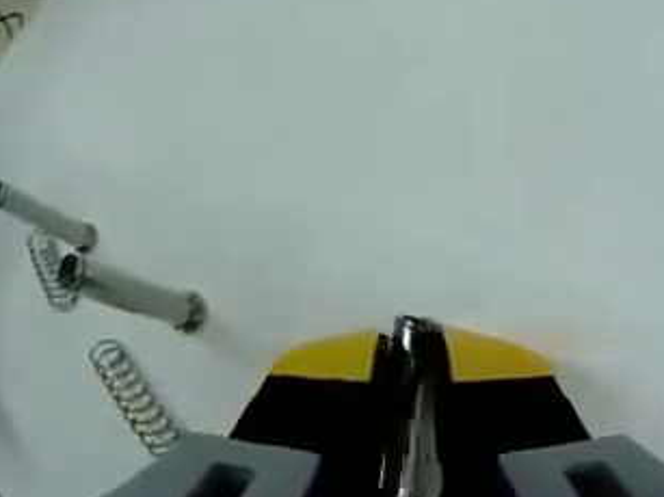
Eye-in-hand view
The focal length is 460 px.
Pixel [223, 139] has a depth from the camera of 20.0 cm.
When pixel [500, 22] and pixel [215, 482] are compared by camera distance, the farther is pixel [500, 22].
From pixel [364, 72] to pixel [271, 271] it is 8.9 cm.
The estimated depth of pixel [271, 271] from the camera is 16.9 cm.
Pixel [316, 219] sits 16.7 cm from the camera.
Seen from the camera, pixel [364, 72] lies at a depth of 17.9 cm.
